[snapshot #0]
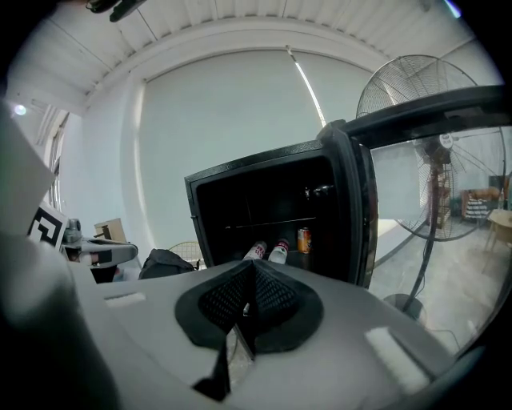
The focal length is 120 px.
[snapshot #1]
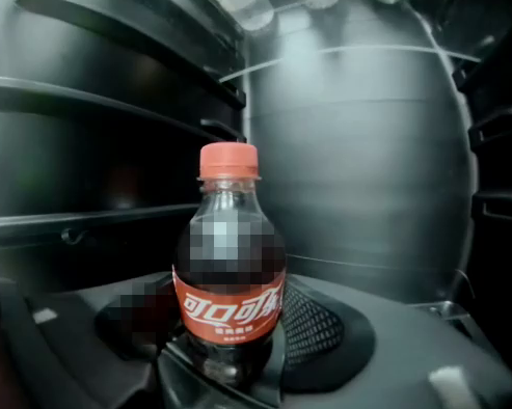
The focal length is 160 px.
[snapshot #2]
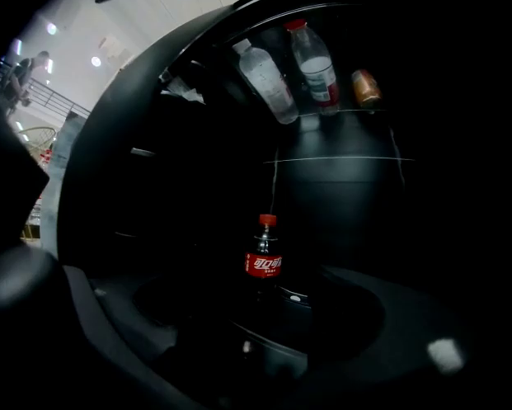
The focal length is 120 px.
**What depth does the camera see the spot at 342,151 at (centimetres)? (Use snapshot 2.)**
23

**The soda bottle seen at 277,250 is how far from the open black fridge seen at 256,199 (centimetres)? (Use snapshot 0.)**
25

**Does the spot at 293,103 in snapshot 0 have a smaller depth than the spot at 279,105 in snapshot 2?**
no

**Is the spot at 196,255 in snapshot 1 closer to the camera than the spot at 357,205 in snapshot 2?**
yes

